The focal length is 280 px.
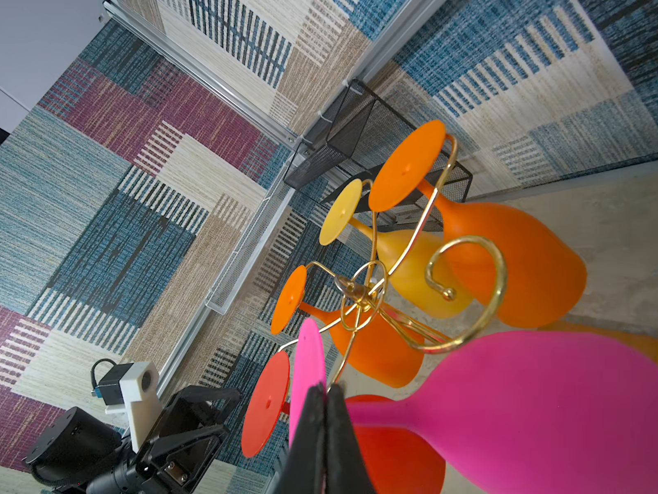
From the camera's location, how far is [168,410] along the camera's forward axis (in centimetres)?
33.3

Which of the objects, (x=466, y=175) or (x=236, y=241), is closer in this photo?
(x=466, y=175)

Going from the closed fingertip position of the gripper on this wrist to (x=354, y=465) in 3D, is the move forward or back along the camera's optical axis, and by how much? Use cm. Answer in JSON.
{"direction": "back", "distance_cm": 3.3}

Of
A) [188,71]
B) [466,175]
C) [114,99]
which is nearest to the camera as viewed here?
[466,175]

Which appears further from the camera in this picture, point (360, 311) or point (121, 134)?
point (121, 134)

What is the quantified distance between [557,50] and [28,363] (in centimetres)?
110.8

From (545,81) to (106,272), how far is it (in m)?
0.937

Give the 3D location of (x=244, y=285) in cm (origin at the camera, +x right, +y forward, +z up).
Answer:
(-24.7, 80.1, -10.4)

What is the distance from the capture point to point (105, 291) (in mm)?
666

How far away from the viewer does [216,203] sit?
77.3 centimetres

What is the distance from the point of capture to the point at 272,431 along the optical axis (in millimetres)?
205

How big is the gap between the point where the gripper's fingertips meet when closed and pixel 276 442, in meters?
0.896

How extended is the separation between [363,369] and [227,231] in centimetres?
59.5

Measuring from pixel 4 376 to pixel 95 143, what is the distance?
52.4 cm

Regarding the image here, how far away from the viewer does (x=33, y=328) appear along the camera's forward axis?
0.611 metres

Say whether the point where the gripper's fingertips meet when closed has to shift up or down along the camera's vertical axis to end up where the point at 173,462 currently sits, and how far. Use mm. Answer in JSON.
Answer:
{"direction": "down", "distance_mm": 166}

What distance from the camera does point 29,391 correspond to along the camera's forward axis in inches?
23.91

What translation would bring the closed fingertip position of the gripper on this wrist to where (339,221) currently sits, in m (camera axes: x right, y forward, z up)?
(0.012, 0.195, 0.075)

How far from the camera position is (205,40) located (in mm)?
635

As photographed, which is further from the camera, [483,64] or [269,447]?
[269,447]

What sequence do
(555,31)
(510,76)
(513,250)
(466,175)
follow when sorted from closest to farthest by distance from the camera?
(513,250)
(555,31)
(510,76)
(466,175)

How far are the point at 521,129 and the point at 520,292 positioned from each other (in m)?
0.382

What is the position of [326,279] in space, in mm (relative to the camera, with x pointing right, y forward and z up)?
(-11, 899, -98)

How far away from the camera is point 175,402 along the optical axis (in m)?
0.338

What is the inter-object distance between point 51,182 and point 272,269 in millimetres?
553

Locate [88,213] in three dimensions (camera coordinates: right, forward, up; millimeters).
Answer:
(-581, 653, 74)

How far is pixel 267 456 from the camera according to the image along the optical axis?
0.817 metres
